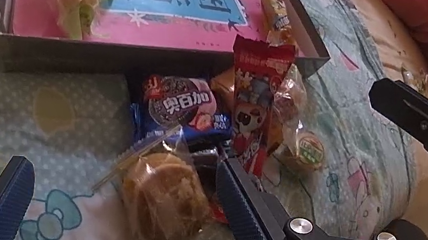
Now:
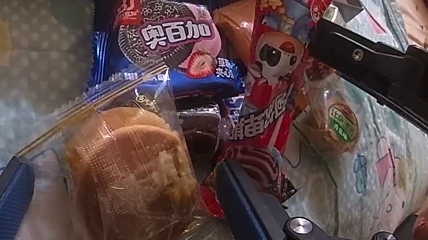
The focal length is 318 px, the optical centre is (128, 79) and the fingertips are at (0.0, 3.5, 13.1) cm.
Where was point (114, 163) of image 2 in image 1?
[156, 187]
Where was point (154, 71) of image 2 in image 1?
[174, 129]
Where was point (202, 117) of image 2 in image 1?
[206, 156]
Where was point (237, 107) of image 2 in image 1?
[229, 147]
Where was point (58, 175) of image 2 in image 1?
[117, 198]
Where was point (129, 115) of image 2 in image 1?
[161, 158]
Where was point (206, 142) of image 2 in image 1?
[209, 171]
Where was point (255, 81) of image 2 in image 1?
[236, 135]
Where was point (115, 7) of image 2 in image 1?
[143, 85]
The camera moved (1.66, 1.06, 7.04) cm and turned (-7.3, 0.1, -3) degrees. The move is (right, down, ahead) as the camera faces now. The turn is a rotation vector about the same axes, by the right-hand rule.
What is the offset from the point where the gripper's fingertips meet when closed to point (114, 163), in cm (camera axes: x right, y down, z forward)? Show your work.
Same point in image 1: (156, 187)
Lens distortion: small
With the camera's turn undone = (156, 187) rotated by (7.3, -0.1, 3) degrees = (150, 145)
Parallax in x = 150 - 114 = 36 px
Pixels from centre = 150 - 128 = 22 px
Depth = (focal length × move right - pixels from centre × move ahead) / parallax = (318 × 1.66 - 22 × 7.04) / 36 = (527.88 - 154.88) / 36 = 373 / 36 = 10.4 cm
Right of the camera = (x - centre x) × depth / focal length = (114 - 128) × 10.4 / 318 = -0.5 cm
Down from the camera = (y - centre y) × depth / focal length = (163 - 79) × 10.4 / 318 = 2.7 cm
From the fingertips = (right, down, depth) - fingertips = (-0.5, 2.7, 10.4) - (0.0, 3.5, 13.1) = (-0.5, -0.8, -2.7) cm
Between the fingers? maybe
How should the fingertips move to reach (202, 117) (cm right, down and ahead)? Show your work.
Same point in image 1: (206, 156)
Lens distortion: small
With the camera's turn undone = (206, 156) rotated by (7.3, -0.1, 3) degrees = (201, 118)
Parallax in x = 201 - 202 = -1 px, too small to triangulate
Depth ≈ 13.0 cm
Right of the camera = (x - centre x) × depth / focal length = (202 - 128) × 13.0 / 318 = 3.0 cm
Down from the camera = (y - centre y) × depth / focal length = (117 - 79) × 13.0 / 318 = 1.6 cm
From the fingertips = (right, down, depth) - fingertips = (3.0, 1.6, 13.0) - (0.0, 3.5, 13.1) = (3.0, -1.9, -0.1) cm
Between the fingers? no
